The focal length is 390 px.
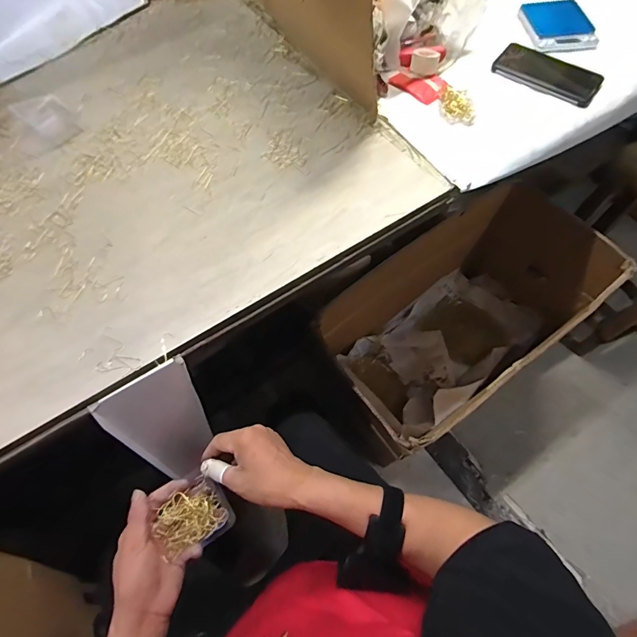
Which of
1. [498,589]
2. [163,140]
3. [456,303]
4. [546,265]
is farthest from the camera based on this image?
[456,303]

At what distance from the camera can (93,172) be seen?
0.595 metres

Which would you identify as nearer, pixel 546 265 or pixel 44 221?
pixel 44 221

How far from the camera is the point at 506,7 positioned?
70.5 cm

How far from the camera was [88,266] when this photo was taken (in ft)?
1.718

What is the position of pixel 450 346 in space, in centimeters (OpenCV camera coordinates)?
(38.8, 8.2, 113.3)

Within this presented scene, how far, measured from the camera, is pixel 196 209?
1.821ft

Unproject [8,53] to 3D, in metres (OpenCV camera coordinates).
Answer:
(-0.578, -0.494, 0.720)

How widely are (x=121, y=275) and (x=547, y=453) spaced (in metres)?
1.165

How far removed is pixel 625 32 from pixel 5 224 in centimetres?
108.8

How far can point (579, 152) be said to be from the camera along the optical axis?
4.084 ft

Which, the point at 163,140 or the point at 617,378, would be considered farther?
the point at 617,378

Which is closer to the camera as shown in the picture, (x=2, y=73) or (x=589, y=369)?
(x=2, y=73)

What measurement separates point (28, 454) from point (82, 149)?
0.459 meters

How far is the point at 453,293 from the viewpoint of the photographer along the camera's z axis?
125.7cm

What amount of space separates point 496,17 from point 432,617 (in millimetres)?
891

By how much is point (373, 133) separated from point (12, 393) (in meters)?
0.602

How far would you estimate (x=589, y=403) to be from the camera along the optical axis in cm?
121.0

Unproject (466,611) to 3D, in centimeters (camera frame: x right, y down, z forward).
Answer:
(10.1, 20.0, 26.3)

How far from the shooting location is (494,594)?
27.4 cm

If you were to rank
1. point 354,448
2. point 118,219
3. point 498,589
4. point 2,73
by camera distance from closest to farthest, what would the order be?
1. point 498,589
2. point 118,219
3. point 2,73
4. point 354,448

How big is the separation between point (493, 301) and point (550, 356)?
0.252 metres

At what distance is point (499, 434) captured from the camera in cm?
110.6
